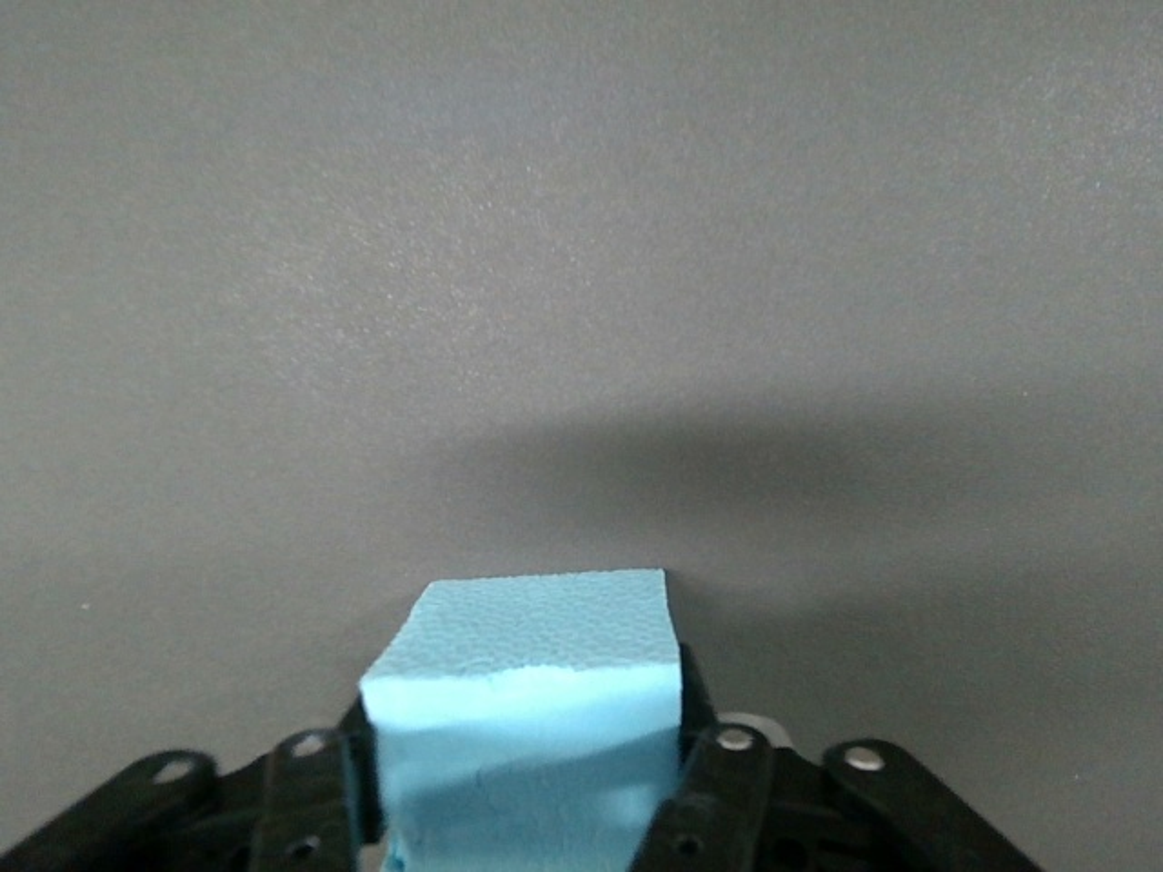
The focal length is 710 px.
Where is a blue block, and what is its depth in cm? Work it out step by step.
Position in the image: (522, 700)
Endpoints: (371, 721), (678, 721)
Apparent size = 678 - 371 = 307 px
Actual size ≈ 5.5 cm
Depth = focal length · actual size / apparent size = 710 · 5.5 / 307 = 12.7 cm
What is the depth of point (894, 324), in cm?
16.4
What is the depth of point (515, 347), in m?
0.167
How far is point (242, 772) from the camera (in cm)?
11.6
